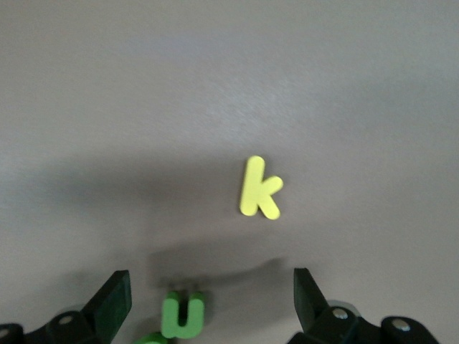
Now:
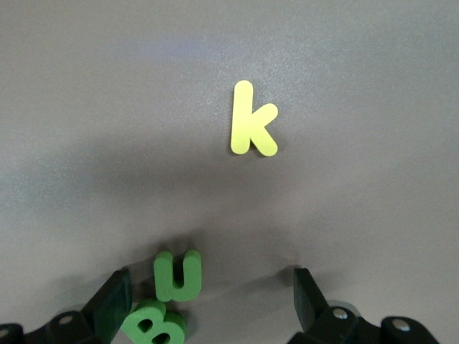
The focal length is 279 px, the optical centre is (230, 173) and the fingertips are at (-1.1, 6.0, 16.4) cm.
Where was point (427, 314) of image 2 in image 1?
out of view
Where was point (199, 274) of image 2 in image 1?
[201, 315]
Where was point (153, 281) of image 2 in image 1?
[159, 318]
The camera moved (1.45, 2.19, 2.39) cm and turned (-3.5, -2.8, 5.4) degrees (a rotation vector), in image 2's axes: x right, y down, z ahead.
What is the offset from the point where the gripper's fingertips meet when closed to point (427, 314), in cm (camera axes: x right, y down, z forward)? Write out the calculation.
Same point in image 1: out of view, so can't triangulate
Depth ≈ 15.4 cm
Right of the camera ≈ 11.0 cm
Down from the camera ≈ 7.9 cm
From the fingertips = (right, down, depth) - fingertips = (11.0, 7.9, 15.4) - (-1.1, 6.0, 16.4) = (12.1, 1.9, -1.0) cm
Between the fingers? no
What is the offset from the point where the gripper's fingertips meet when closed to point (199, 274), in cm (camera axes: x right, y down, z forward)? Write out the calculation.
Same point in image 1: (201, 315)
Lens distortion: small
Corrected for the turn = (201, 315) rotated by (3.5, 2.8, -5.4) degrees = (228, 295)
Disparity in x = 228 - 199 = 29 px
Pixels from centre = 228 - 230 = -2 px
Depth = (focal length · move right - pixels from centre · move ahead) / disparity = (279 · 1.45 - (-2) · 2.39) / 29 = (404.55 - (-4.78)) / 29 = 409.33 / 29 = 14.1 cm
Right of the camera = (x - centre x) · depth / focal length = (199 - 230) · 14.1 / 279 = -1.6 cm
Down from the camera = (y - centre y) · depth / focal length = (274 - 173) · 14.1 / 279 = 5.1 cm
From the fingertips = (right, down, depth) - fingertips = (-1.6, 5.1, 14.1) - (-1.1, 6.0, 16.4) = (-0.5, -0.9, -2.3) cm
Between the fingers? maybe
